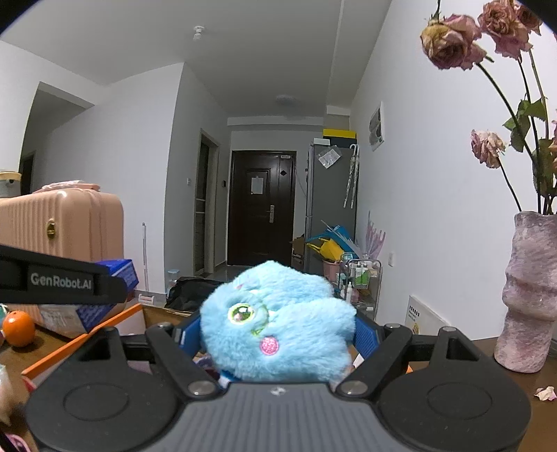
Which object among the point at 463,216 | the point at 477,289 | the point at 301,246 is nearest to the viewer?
the point at 477,289

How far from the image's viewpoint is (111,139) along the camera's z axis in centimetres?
239.4

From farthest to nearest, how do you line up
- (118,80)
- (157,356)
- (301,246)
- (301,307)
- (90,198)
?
1. (301,246)
2. (118,80)
3. (90,198)
4. (301,307)
5. (157,356)

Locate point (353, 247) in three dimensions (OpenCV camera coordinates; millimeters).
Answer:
(629, -35, 2153)

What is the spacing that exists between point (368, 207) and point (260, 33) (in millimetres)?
2007

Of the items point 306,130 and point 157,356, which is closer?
point 157,356

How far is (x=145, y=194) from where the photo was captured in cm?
244.7

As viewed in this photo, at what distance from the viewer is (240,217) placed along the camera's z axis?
4675 millimetres

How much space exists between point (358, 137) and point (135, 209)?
2.593 metres

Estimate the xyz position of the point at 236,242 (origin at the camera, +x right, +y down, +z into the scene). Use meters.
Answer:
(-0.787, -0.166, 4.744)

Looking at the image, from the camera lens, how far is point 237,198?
15.209 feet

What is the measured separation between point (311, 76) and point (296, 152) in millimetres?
1808

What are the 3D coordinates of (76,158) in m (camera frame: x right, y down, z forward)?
(-2.665, -1.214, 2.457)

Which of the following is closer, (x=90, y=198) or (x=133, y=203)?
(x=90, y=198)

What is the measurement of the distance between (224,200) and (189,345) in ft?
14.996

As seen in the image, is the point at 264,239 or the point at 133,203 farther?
the point at 264,239

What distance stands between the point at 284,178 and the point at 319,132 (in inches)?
42.24

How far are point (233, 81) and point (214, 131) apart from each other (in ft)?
3.081

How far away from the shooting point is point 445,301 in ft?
2.881

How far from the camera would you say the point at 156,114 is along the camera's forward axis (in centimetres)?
233.0

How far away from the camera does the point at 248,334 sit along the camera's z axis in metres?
0.108

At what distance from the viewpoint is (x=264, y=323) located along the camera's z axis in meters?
0.112

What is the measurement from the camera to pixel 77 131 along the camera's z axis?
241.9cm
